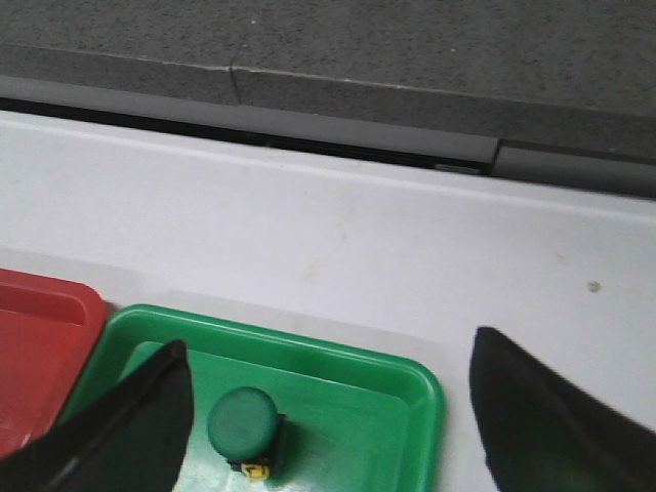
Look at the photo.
Looking at this photo, what's the depth of the green tray at pixel (410, 370)?
A: 13.2 inches
B: 82.5 inches
C: 24.4 inches
D: 44.8 inches
A
What is the Euclidean distance between the green tray at pixel (410, 370) and the red tray at pixel (41, 349)?
A: 6.8 inches
B: 11.0 inches
C: 4.2 inches
D: 2.6 inches
B
From the viewpoint of this shot, is the green button at pixel (243, 425) under 20 inches away?
A: No
B: Yes
B
For this photo, is pixel (101, 67) or pixel (452, 382) closer to the camera?
A: pixel (452, 382)
B: pixel (101, 67)
A
Find the distance between pixel (655, 244) and the camera.
A: 9.1 inches
B: 16.0 inches
B
Which is farther from the spot the photo was taken from, pixel (273, 447) or pixel (24, 429)?
A: pixel (24, 429)
B: pixel (273, 447)
A
Estimate the camera's range to the red tray at pixel (41, 349).
A: 1.9 inches
B: 3.8 inches
C: 15.4 inches
D: 7.7 inches
C
